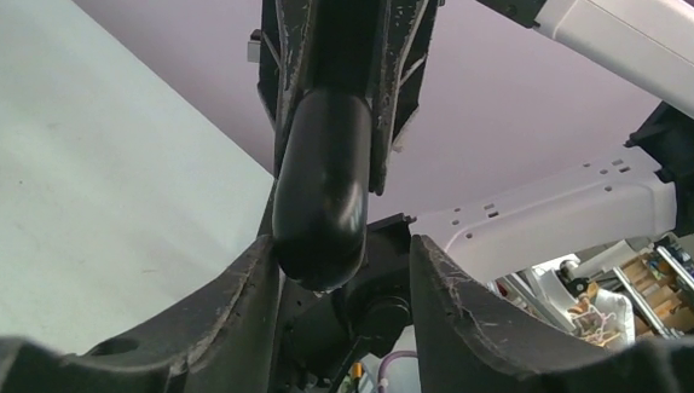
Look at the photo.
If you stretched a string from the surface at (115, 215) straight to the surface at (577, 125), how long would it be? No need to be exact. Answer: 57 cm
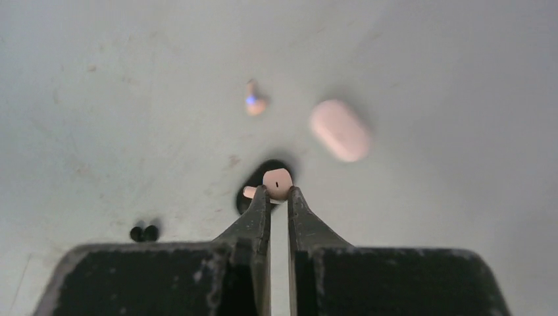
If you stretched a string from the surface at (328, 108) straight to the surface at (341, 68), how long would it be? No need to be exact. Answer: 5 cm
